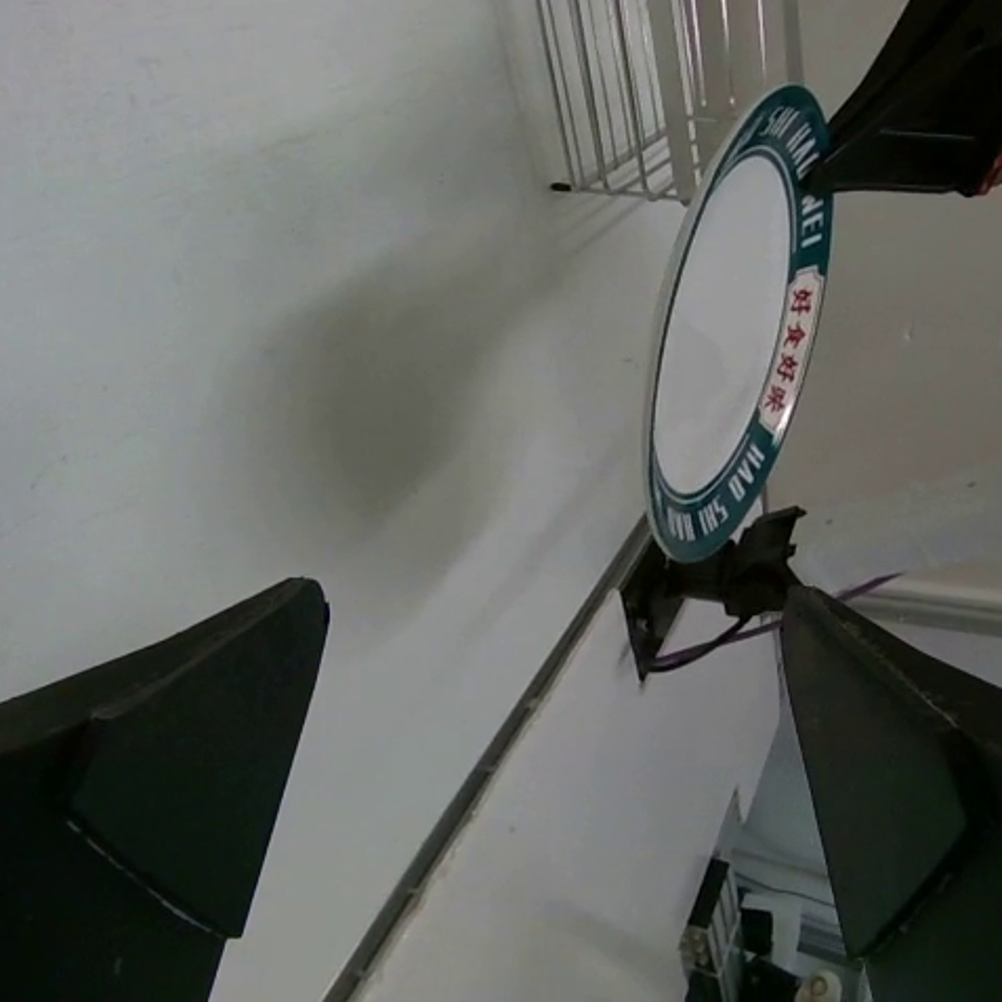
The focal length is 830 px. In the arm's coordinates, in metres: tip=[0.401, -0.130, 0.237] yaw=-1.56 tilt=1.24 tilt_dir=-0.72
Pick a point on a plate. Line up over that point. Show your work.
Plate: pixel (746, 282)
Going straight down, the gripper lands: left of the picture
Error right in the picture ~ 0.215 m
Error up in the picture ~ 0.089 m
Picture right, in the arm's axes = (cos(yaw), sin(yaw)) = (cos(-1.56), sin(-1.56)) = (0.011, -1.000)
Picture up, in the arm's axes = (-sin(yaw), cos(yaw)) = (1.000, 0.011)
Move = error right * picture right + error up * picture up = 0.215 * (0.011, -1.000) + 0.089 * (1.000, 0.011) = (0.091, -0.214) m
Target = tip + move = (0.401, -0.130) + (0.091, -0.214) = (0.492, -0.344) m
Distance to move = sqrt(0.091**2 + (-0.214)**2) = 0.233 m
Lined up before moving (within 0.02 m)? 0.233 >= 0.02, so no
